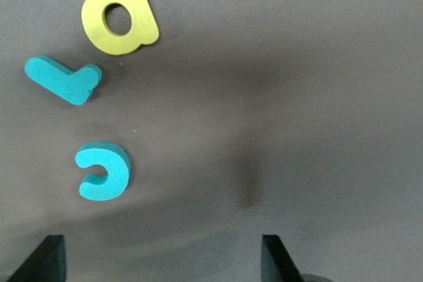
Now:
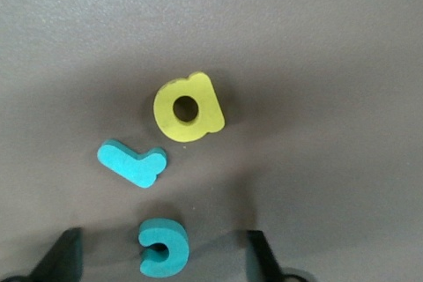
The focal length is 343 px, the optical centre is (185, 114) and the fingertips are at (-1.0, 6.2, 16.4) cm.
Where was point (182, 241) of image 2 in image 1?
[121, 163]
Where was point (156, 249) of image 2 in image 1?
[97, 174]
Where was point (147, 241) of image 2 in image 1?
[85, 163]
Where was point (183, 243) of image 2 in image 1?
[122, 165]
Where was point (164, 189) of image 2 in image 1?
[102, 110]
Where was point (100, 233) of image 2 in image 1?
[39, 157]
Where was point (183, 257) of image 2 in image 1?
[123, 180]
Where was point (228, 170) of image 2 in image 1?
[168, 89]
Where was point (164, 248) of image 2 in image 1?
[103, 172]
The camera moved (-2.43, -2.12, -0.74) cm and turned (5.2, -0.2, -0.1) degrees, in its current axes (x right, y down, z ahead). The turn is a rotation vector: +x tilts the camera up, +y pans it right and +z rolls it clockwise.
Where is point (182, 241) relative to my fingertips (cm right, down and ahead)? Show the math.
Same point in image 1: (121, 163)
Lens distortion: small
Corrected for the turn = (121, 163) rotated by (-5.2, 0.2, 0.1) degrees = (121, 195)
Shift in x = 121 - 182 = -61 px
Pixels from centre = 121 - 185 = -64 px
Depth = (focal length × move right - pixels from centre × move ahead) / shift = (343 × (-2.43) - (-64) × (-0.74)) / (-61) = (-833.49 - 47.36) / (-61) = -880.85 / (-61) = 14.4 cm
Right of the camera = (x - centre x) × depth / focal length = (182 - 185) × 14.4 / 343 = -0.1 cm
Down from the camera = (y - centre y) × depth / focal length = (241 - 114) × 14.4 / 343 = 5.3 cm
Offset = (right, down, depth) - fingertips = (-0.1, 5.3, 14.4) - (-1.0, 6.2, 16.4) = (0.9, -0.9, -2.0) cm
Would the fingertips close on that exact spot? yes
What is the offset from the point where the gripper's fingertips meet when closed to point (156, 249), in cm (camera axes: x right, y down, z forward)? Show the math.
Same point in image 1: (97, 174)
Lens distortion: small
Corrected for the turn = (97, 174) rotated by (-5.2, 0.2, 0.1) degrees = (96, 206)
Shift in x = 96 - 156 = -60 px
Pixels from centre = 96 - 185 = -89 px
Depth = (focal length × move right - pixels from centre × move ahead) / shift = (343 × (-2.43) - (-89) × (-0.74)) / (-60) = (-833.49 - 65.86) / (-60) = -899.35 / (-60) = 15.0 cm
Right of the camera = (x - centre x) × depth / focal length = (156 - 185) × 15.0 / 343 = -1.3 cm
Down from the camera = (y - centre y) × depth / focal length = (249 - 114) × 15.0 / 343 = 5.9 cm
Offset = (right, down, depth) - fingertips = (-1.3, 5.9, 15.0) - (-1.0, 6.2, 16.4) = (-0.3, -0.3, -1.4) cm
Would the fingertips close on that exact spot? yes
